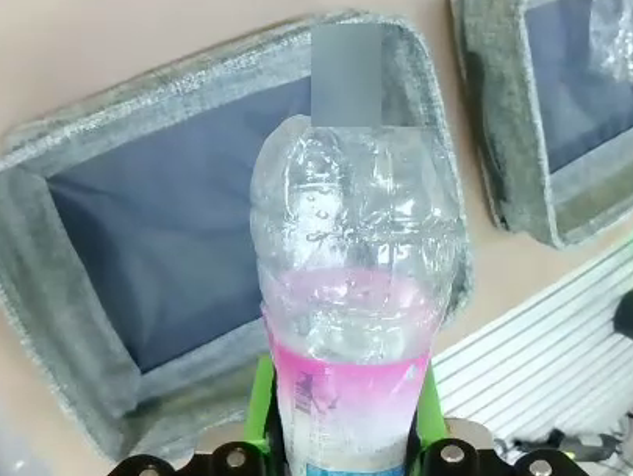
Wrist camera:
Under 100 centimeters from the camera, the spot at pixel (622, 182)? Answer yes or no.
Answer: yes
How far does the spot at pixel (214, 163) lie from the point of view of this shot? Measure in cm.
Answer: approx. 38.4 centimeters
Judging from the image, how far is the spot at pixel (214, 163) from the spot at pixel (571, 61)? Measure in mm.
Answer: approx. 339 millimeters
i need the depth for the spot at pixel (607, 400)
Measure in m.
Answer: approx. 0.913 meters
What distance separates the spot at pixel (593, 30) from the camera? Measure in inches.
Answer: approx. 18.7 inches
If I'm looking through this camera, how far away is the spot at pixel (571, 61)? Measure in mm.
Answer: approx. 475 millimeters
